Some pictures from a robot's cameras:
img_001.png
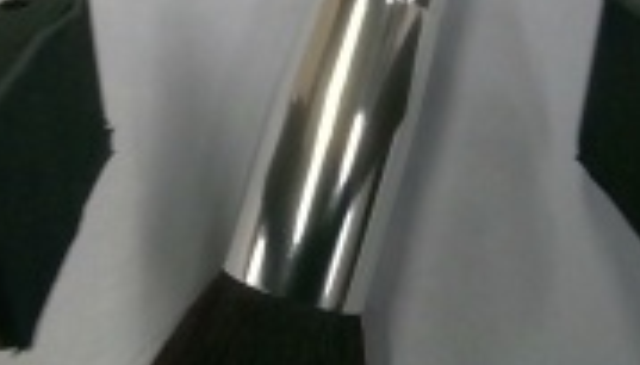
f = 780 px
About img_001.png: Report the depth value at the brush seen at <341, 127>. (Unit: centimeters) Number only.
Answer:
10
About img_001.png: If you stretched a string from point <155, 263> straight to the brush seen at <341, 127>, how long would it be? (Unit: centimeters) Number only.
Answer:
4
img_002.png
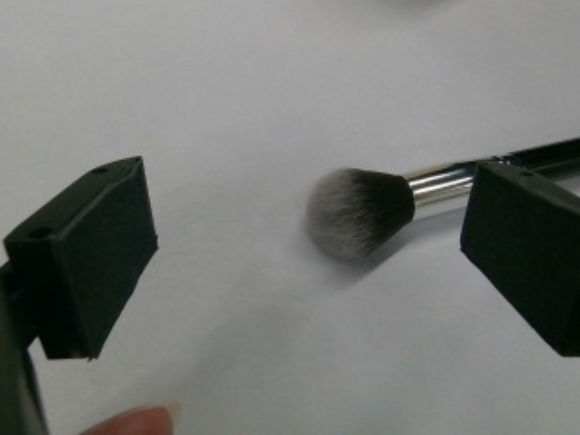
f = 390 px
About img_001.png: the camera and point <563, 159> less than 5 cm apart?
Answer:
no
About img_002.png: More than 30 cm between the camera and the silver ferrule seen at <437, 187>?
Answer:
no
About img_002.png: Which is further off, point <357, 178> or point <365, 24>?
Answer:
point <365, 24>
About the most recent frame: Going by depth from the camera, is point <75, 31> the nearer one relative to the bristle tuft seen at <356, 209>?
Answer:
no
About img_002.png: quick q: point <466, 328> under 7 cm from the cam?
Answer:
no
